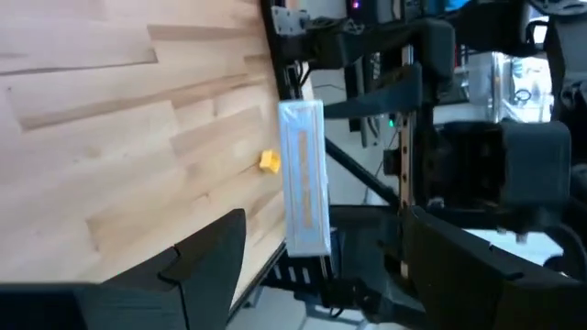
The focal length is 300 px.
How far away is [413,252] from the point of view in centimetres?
9.5

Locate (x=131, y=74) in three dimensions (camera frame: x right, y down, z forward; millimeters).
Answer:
(-179, -101, 320)

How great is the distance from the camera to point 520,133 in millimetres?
154

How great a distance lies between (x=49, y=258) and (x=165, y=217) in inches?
4.70

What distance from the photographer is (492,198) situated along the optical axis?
0.560 feet

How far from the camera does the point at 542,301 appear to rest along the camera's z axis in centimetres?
5.1

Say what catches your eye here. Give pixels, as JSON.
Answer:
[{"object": "pack", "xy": [304, 174]}]

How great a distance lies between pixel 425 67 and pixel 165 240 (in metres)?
0.325

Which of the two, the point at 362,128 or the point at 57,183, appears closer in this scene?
the point at 57,183

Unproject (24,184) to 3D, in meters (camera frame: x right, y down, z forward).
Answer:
(-0.217, 0.014, 0.234)

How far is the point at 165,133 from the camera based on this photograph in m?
0.358

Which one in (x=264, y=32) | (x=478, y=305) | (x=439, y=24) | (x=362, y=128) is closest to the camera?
(x=478, y=305)

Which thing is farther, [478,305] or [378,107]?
[378,107]

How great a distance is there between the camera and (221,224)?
0.091 m

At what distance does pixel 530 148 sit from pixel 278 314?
7.669 feet

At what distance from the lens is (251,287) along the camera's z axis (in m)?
0.501

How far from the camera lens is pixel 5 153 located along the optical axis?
22.5cm

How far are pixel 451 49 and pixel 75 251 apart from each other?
345 millimetres
